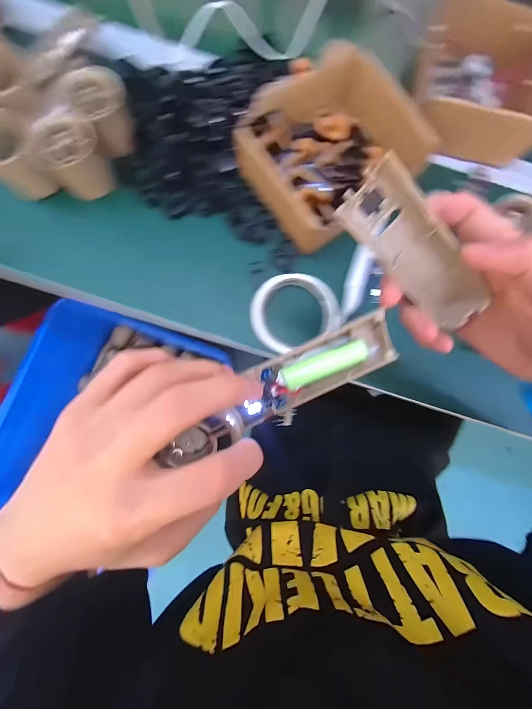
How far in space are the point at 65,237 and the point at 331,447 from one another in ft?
1.633

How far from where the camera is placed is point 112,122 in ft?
0.906

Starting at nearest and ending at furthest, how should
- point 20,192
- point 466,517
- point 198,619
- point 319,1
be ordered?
point 198,619
point 20,192
point 319,1
point 466,517

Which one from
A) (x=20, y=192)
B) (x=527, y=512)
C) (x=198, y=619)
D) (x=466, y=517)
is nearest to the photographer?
(x=198, y=619)

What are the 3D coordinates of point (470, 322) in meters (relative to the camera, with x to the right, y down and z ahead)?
(0.145, -0.023, 0.184)

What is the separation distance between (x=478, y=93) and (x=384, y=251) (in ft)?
1.094

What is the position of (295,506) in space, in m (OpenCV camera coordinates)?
(0.042, 0.214, 0.368)

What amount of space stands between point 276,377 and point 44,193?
0.354 m

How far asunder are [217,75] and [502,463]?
2.220 feet

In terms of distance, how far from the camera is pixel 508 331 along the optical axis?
16.5 cm

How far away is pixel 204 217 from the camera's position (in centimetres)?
31.7

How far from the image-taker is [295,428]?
17.99 inches

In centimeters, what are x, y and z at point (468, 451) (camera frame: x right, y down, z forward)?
(35.2, 16.8, 45.2)

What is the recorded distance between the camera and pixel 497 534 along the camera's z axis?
0.411 meters

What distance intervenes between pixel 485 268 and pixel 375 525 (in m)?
0.331

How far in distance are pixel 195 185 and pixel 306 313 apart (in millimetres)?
209

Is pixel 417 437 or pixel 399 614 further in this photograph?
pixel 417 437

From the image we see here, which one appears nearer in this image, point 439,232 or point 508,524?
point 439,232

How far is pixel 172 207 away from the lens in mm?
311

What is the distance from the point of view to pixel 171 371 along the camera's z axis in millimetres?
130

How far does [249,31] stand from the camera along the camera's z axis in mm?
311

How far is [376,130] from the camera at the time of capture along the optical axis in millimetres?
307
